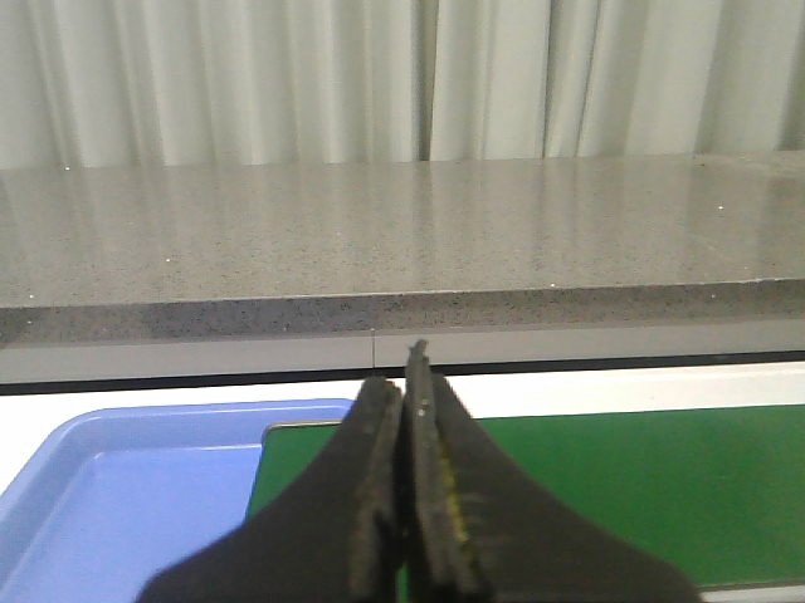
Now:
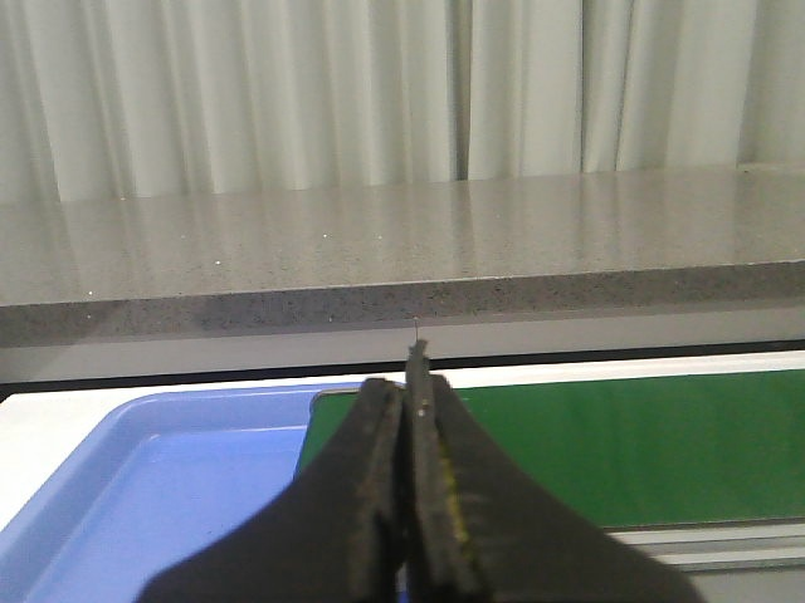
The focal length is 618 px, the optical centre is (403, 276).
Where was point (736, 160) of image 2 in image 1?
[693, 150]
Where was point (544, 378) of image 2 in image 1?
[497, 392]
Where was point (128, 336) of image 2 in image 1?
[73, 342]
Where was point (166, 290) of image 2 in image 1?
[112, 296]
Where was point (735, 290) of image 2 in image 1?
[684, 308]
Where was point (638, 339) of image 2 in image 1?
[589, 351]
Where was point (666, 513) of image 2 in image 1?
hidden
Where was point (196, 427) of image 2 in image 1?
[145, 447]
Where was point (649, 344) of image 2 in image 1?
[600, 356]
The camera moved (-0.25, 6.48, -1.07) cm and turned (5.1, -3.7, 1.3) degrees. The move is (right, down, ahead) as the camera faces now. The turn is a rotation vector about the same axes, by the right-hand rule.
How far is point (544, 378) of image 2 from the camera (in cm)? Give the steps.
In image 1: (497, 392)
Lens distortion: small
With the camera's turn undone = (497, 392) rotated by (-5.1, 3.7, -1.3) degrees = (544, 449)
Parallax in y = 449 - 378 = 71 px
Pixels from centre = 449 - 276 = 173 px
Depth = (focal length * move down - pixels from centre * move ahead) / parallax = (618 * 6.48 - 173 * (-1.07)) / 71 = (4004.64 - (-185.11)) / 71 = 4189.75 / 71 = 59.0 cm
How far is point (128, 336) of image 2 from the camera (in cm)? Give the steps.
In image 1: (73, 342)
Lens distortion: small
With the camera's turn undone = (73, 342) rotated by (-5.1, 3.7, -1.3) degrees = (121, 402)
Parallax in y = 402 - 336 = 66 px
Pixels from centre = 402 - 276 = 126 px
Depth = (focal length * move down - pixels from centre * move ahead) / parallax = (618 * 6.48 - 126 * (-1.07)) / 66 = (4004.64 - (-134.82)) / 66 = 4139.46 / 66 = 62.7 cm
